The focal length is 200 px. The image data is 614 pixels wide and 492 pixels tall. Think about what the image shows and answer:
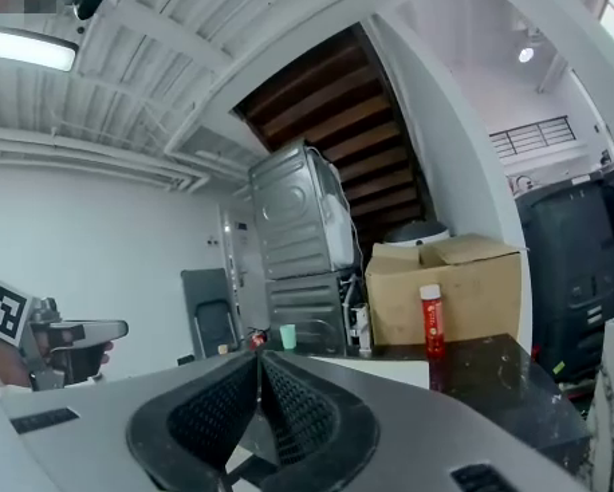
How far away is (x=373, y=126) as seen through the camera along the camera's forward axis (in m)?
1.785

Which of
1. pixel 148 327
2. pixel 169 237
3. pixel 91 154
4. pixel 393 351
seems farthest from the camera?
pixel 169 237

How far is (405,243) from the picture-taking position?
1470 mm

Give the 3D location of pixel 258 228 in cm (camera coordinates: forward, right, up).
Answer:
(133.4, -32.8, 11.9)

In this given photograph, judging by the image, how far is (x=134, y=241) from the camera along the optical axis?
1678mm

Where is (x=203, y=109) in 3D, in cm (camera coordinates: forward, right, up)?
(131.6, -79.6, 112.7)

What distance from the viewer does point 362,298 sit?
1288mm

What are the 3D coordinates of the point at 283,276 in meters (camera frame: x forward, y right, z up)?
(1.244, -0.143, -0.193)

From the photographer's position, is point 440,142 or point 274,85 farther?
point 274,85

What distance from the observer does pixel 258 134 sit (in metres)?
1.787

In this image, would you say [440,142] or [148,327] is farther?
[148,327]

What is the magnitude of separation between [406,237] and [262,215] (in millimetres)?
1069

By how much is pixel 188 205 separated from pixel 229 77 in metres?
1.730

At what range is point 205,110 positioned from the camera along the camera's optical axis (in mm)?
1376

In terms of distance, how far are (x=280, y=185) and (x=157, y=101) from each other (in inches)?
50.25

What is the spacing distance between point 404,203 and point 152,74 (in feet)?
9.225

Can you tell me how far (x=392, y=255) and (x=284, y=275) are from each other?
643 mm

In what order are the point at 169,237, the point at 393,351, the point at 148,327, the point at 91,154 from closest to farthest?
the point at 393,351 < the point at 91,154 < the point at 148,327 < the point at 169,237

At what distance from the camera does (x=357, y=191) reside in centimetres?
233.4

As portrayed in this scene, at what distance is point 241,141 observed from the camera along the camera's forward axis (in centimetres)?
191.8

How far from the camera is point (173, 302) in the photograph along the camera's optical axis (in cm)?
191.6

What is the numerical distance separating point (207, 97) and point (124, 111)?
2.914 feet

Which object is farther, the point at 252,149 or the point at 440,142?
the point at 252,149
